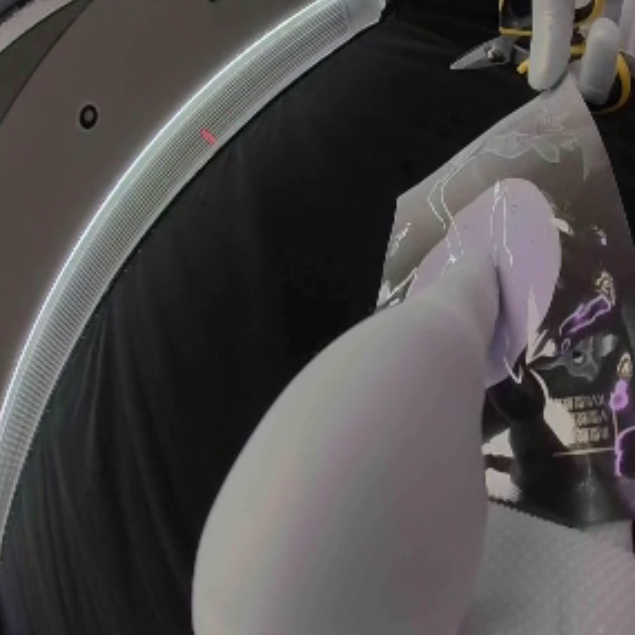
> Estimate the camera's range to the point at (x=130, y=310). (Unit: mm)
1158
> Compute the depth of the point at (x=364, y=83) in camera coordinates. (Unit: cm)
111.7
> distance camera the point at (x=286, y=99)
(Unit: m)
1.316
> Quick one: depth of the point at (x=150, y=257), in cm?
124.7
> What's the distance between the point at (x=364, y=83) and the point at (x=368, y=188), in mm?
538
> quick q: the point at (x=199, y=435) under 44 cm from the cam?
nope
